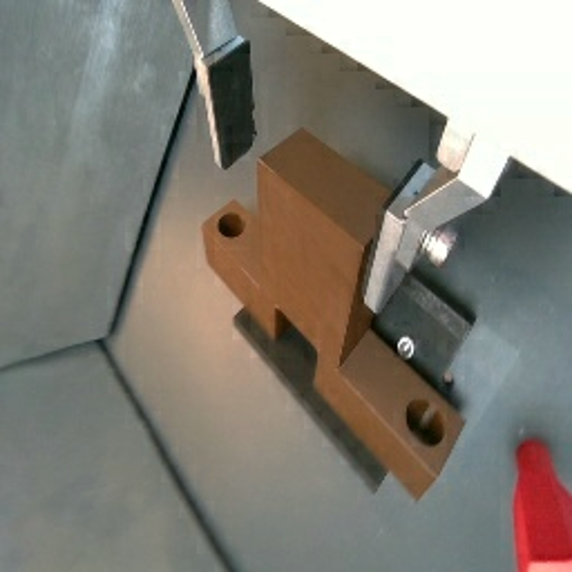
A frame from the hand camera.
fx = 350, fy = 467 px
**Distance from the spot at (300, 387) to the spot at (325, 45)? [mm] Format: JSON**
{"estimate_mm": 177}

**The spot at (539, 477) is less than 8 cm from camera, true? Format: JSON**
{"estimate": false}

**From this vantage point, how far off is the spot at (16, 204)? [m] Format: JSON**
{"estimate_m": 0.319}

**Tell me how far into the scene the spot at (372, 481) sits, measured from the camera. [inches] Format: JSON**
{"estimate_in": 7.5}

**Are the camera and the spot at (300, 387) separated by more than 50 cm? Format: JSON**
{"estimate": false}

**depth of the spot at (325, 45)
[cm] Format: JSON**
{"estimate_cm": 24.3}

